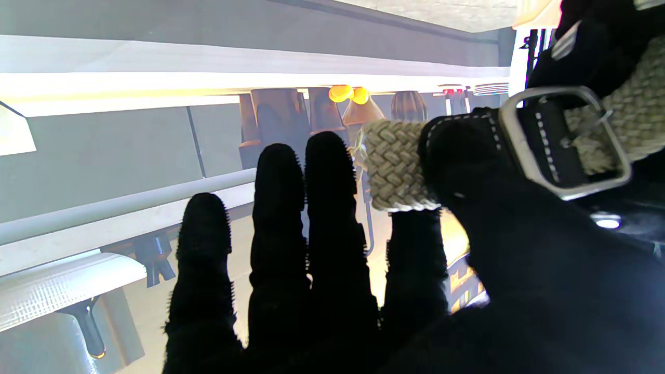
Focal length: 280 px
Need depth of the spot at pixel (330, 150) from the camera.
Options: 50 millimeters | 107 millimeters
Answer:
107 millimeters
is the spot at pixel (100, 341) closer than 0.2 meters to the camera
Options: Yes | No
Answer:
No
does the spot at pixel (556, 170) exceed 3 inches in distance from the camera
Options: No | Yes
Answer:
Yes
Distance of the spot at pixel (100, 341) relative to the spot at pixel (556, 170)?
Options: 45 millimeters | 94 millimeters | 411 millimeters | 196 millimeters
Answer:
411 millimeters
